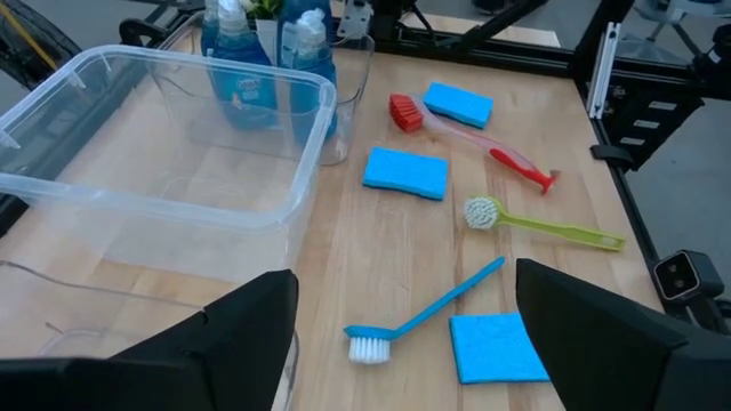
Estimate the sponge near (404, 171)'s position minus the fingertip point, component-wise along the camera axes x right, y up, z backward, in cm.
3.7, 6.8, -36.6
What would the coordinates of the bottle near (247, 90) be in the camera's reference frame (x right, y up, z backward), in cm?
-12.8, 12.6, -39.0
